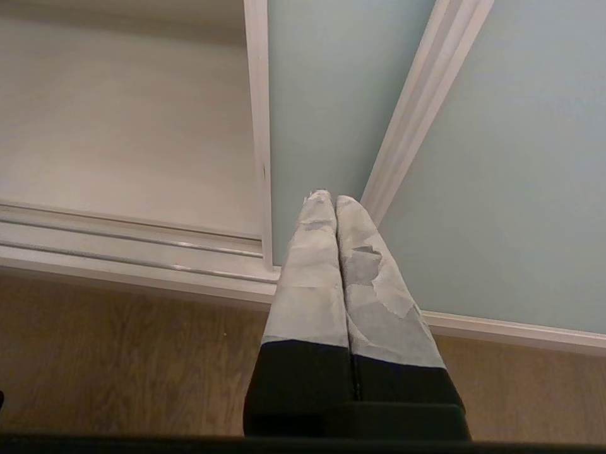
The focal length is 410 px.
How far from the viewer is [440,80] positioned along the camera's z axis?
22.6 centimetres

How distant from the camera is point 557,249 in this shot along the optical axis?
1.428 feet

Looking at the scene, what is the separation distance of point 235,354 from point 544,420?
0.510 meters

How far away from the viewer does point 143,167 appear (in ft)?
2.362

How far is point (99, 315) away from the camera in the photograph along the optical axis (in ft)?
2.222

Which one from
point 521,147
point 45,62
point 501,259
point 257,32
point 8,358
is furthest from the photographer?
point 45,62

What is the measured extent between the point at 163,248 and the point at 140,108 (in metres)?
0.292

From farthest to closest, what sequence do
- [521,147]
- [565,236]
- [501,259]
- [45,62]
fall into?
[45,62]
[501,259]
[565,236]
[521,147]

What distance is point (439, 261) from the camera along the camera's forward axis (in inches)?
19.23

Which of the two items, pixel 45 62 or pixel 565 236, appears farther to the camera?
pixel 45 62

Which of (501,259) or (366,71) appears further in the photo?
(501,259)

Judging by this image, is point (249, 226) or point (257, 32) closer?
point (257, 32)

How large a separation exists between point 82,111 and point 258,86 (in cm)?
62.0

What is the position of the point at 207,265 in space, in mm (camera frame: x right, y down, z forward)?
(-156, 62, 664)

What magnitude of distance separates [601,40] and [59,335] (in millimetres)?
771

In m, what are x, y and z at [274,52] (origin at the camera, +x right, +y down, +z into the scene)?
(-0.018, -0.113, 0.260)

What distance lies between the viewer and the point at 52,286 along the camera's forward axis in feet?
2.266

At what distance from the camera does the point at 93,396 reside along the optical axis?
2.058 feet

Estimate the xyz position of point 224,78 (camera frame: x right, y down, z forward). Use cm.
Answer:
(-15.8, -29.9, 81.0)

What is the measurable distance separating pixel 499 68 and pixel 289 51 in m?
0.125

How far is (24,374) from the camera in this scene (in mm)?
632

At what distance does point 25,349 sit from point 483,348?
2.493 feet

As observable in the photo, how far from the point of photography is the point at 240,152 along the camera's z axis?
2.433ft
